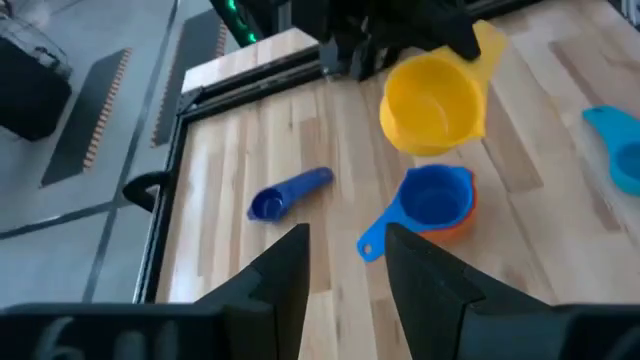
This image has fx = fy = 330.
Prompt: If the image is split into two equal columns numbered 0 and 1 from the left, which holds the blue measuring cup located at <616, 125>, column 0 or column 1?
Response: column 1

Prompt: Would the test x < width / 2 evaluate to true for the blue measuring cup located at <616, 125>?
Response: no

Prompt: If the camera were focused on the round yellow plastic measuring cup located at <434, 99>, would switching to the blue measuring cup located at <616, 125> mean focusing nearer?
Response: no

